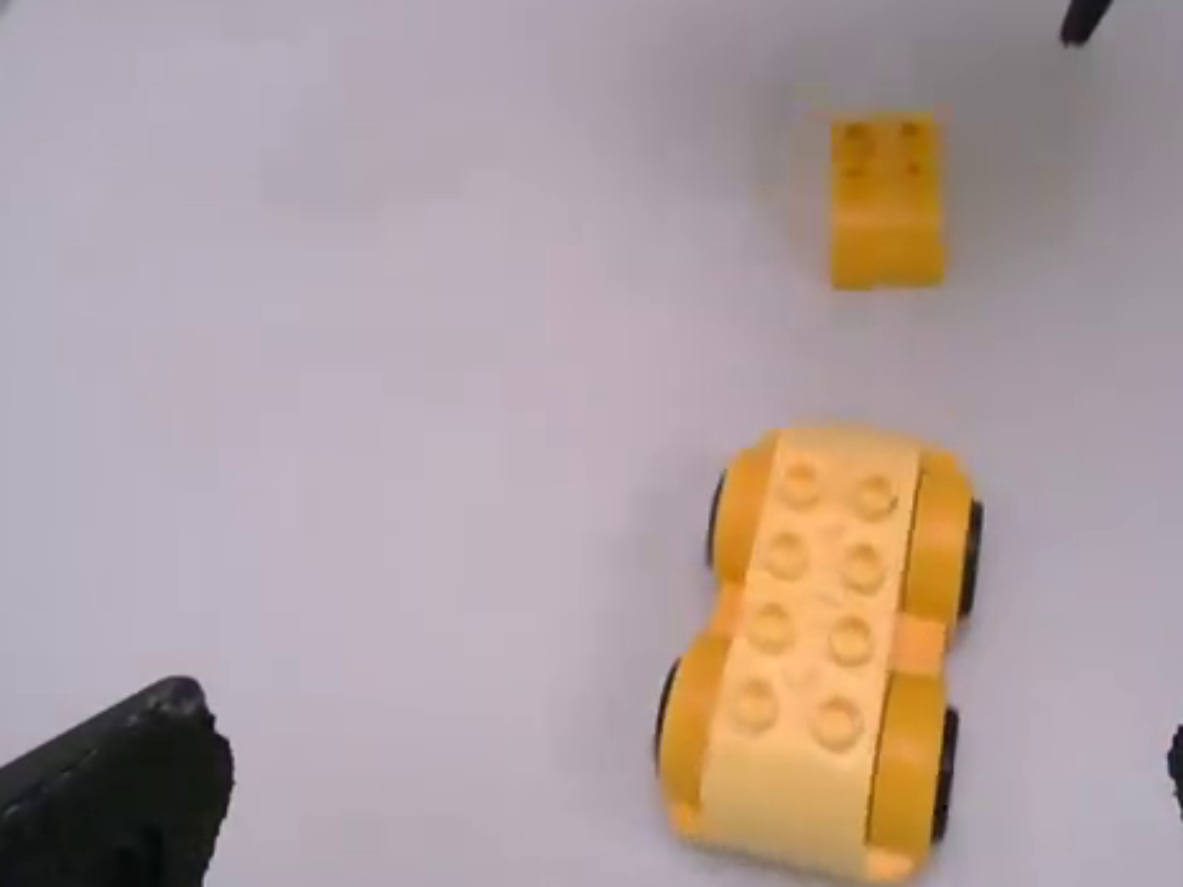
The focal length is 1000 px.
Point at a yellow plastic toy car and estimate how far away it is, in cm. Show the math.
Location: (806, 725)
Edges: (789, 864), (848, 429)
Size in the image = √((848 - 789)² + (864 - 429)²) = 439 px
Physical size ≈ 9.0 cm
Distance = focal length · physical size / size in the image = 1000 · 9.0 / 439 = 20.5 cm
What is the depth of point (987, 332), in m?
0.28
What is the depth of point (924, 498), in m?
0.21
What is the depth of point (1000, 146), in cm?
31.1
